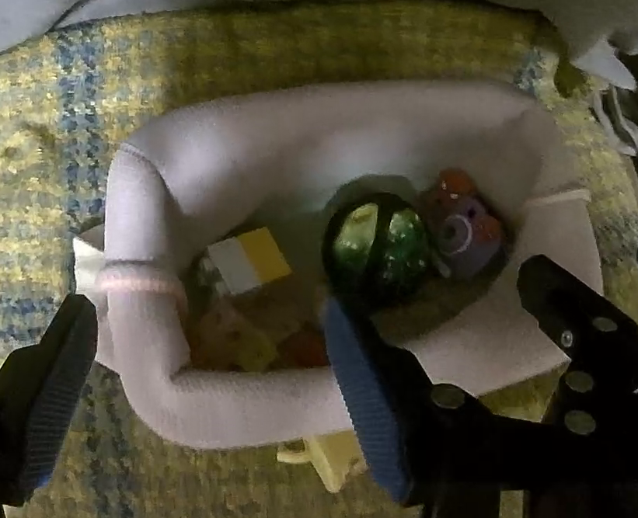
What's the distance to the yellow-blue woven rug at (186, 53) from the camera position, in inches? No need to be exact.
11

Along the viewing direction, how far away is the surface at (308, 122), in inches? No need to be exact.
9

Let me know the depth of the soft pale fabric basket at (248, 403). Give it in inches. No need to be exact.
7

How far is the white-and-yellow block at (252, 263) from me, looking through this camera, in inches? No need to be exact.
10

